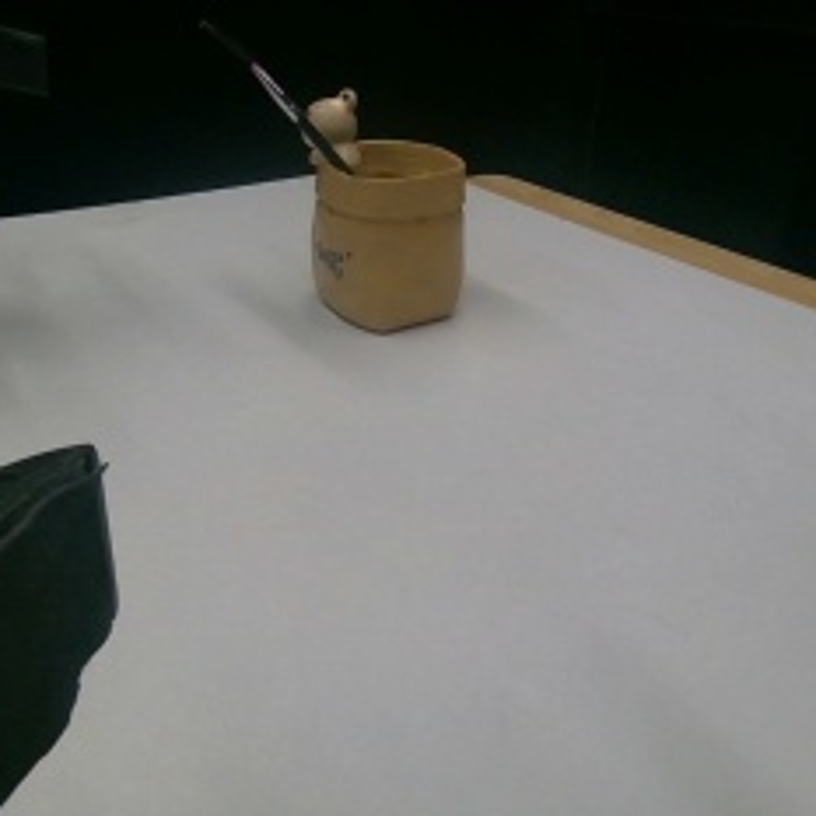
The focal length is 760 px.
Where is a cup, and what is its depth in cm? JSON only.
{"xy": [390, 208], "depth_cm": 34.8}
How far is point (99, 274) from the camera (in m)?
0.440
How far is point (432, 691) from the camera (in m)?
0.198
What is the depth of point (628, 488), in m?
0.277
